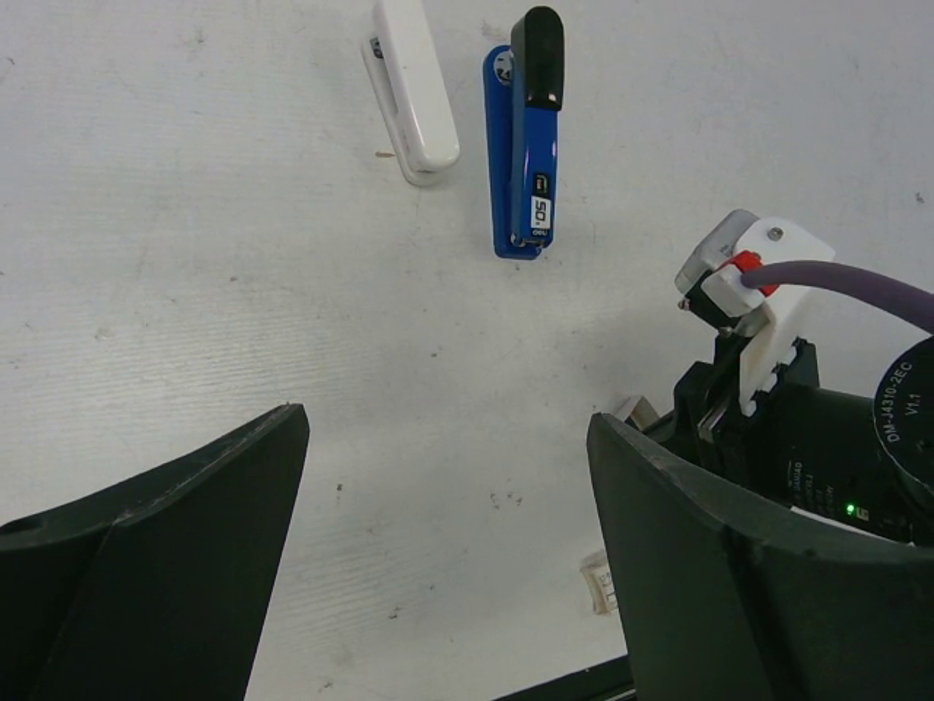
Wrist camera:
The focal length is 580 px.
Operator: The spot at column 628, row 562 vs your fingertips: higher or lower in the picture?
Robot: lower
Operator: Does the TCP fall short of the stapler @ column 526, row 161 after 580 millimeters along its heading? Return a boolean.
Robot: false
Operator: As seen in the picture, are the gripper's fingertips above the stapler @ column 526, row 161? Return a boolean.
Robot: false
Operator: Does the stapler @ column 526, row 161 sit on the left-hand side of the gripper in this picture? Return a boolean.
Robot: false
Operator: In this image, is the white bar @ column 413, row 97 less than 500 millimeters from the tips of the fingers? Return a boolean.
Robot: true
